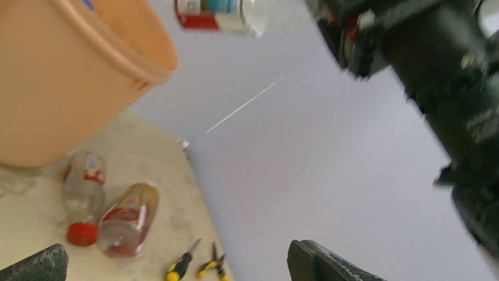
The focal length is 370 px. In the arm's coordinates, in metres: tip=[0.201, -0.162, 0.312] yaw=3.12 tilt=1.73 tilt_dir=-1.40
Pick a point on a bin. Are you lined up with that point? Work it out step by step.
Bin: at (59, 53)
Going straight down, the gripper lands: below the image
Gap right in the image ≈ -0.092 m
Gap up in the image ≈ 0.270 m
Image right, in the arm's axes = (cos(yaw), sin(yaw)) = (cos(3.12), sin(3.12)) = (-1.000, 0.022)
Image up, in the arm's axes = (-sin(yaw), cos(yaw)) = (-0.022, -1.000)
Move = gap right · image right + gap up · image up = -0.092 · (-1.000, 0.022) + 0.270 · (-0.022, -1.000) = (0.086, -0.272) m
Goal = tip + move = (0.201, -0.162) + (0.086, -0.272) = (0.287, -0.434) m
Distance to move = √(0.086² + (-0.272)²) = 0.285 m
Lined up (within 0.02 m)? 0.285 ≥ 0.02, so no
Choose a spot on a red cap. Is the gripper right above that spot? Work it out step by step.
Red cap: at (82, 235)
Going straight down, the gripper lands: below the image
Gap right in the image ≈ 0.081 m
Gap up in the image ≈ 0.276 m
Image right, in the arm's axes = (cos(yaw), sin(yaw)) = (cos(3.12), sin(3.12)) = (-1.000, 0.022)
Image up, in the arm's axes = (-sin(yaw), cos(yaw)) = (-0.022, -1.000)
Move = gap right · image right + gap up · image up = 0.081 · (-1.000, 0.022) + 0.276 · (-0.022, -1.000) = (-0.087, -0.274) m
Goal = tip + move = (0.201, -0.162) + (-0.087, -0.274) = (0.114, -0.436) m
Distance to move = √((-0.087)² + (-0.274)²) = 0.287 m
Lined up (within 0.02 m)? 0.287 ≥ 0.02, so no
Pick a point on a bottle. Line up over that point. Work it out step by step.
Bottle: at (84, 177)
Going straight down, the gripper lands: below the image
Gap right in the image ≈ 0.039 m
Gap up in the image ≈ 0.351 m
Image right, in the arm's axes = (cos(yaw), sin(yaw)) = (cos(3.12), sin(3.12)) = (-1.000, 0.022)
Image up, in the arm's axes = (-sin(yaw), cos(yaw)) = (-0.022, -1.000)
Move = gap right · image right + gap up · image up = 0.039 · (-1.000, 0.022) + 0.351 · (-0.022, -1.000) = (-0.047, -0.350) m
Goal = tip + move = (0.201, -0.162) + (-0.047, -0.350) = (0.154, -0.512) m
Distance to move = √((-0.047)² + (-0.350)²) = 0.353 m
Already lined up (within 0.02 m)? 0.353 ≥ 0.02, so no
